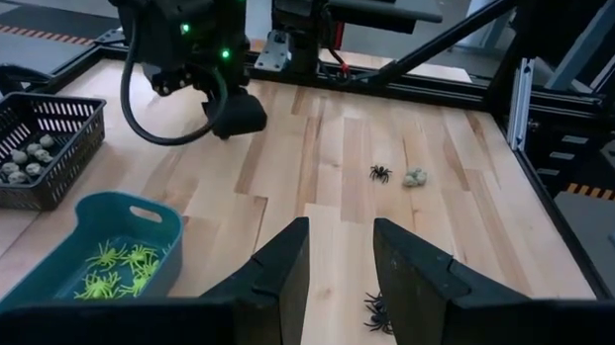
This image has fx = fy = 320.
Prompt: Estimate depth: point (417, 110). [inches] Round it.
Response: 22

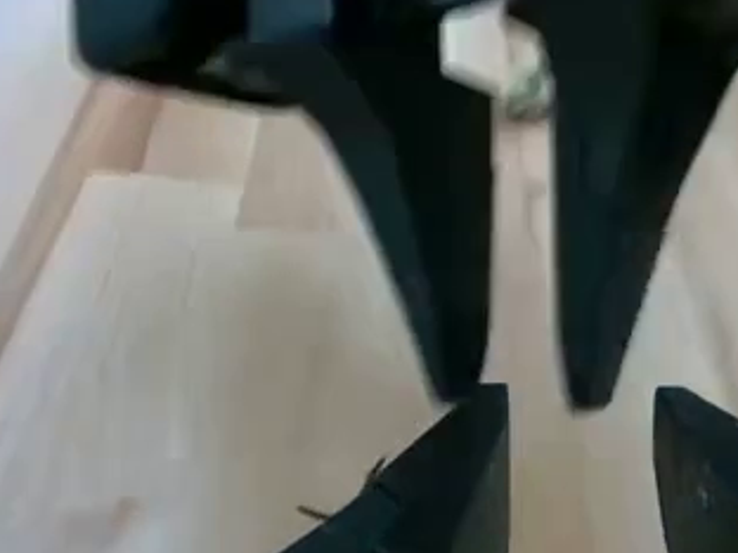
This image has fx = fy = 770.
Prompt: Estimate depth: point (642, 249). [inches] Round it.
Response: 5

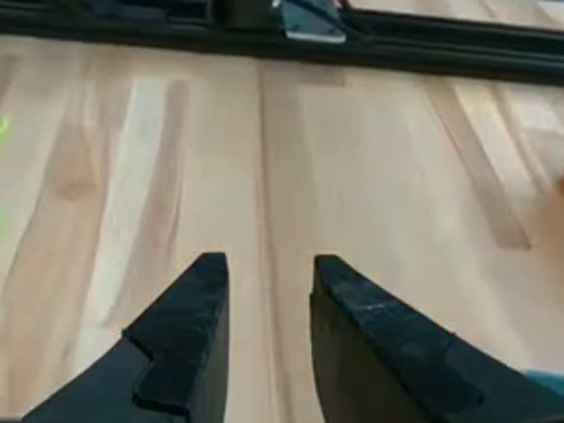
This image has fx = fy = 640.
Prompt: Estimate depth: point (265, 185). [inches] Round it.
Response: 16

